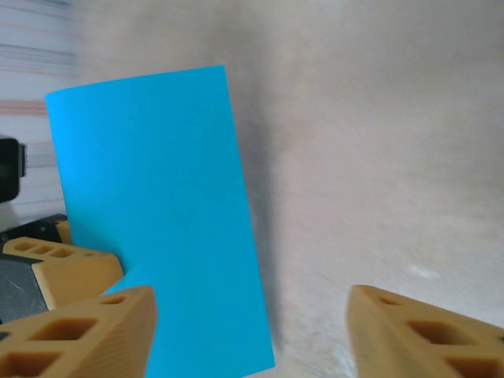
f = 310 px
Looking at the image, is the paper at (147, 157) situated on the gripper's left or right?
left
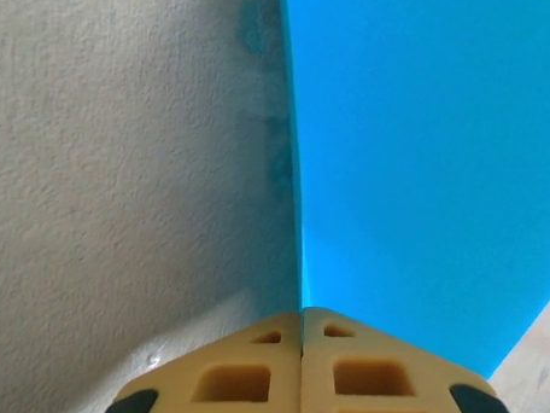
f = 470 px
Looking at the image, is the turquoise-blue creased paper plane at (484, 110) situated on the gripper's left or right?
right
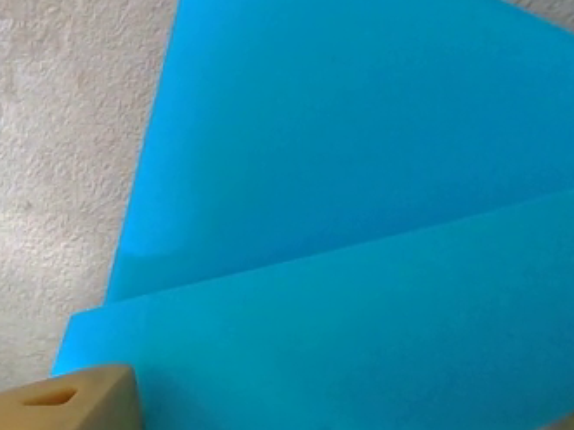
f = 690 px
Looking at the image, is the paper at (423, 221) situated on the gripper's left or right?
right
